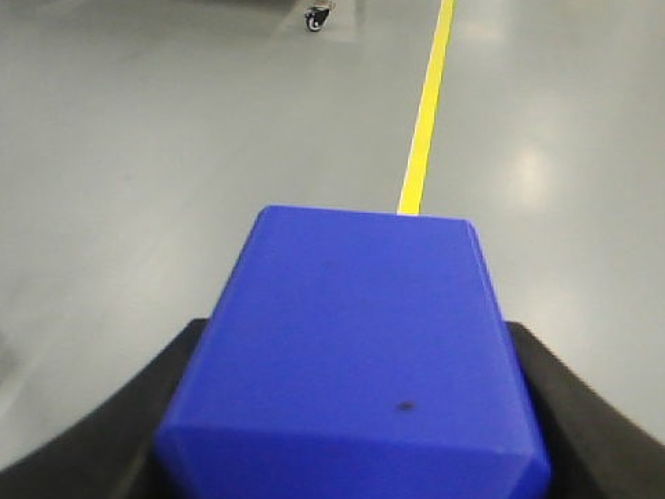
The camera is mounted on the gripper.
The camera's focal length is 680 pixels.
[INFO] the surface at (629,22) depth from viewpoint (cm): 285
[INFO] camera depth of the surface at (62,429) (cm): 128
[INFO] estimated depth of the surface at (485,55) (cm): 255
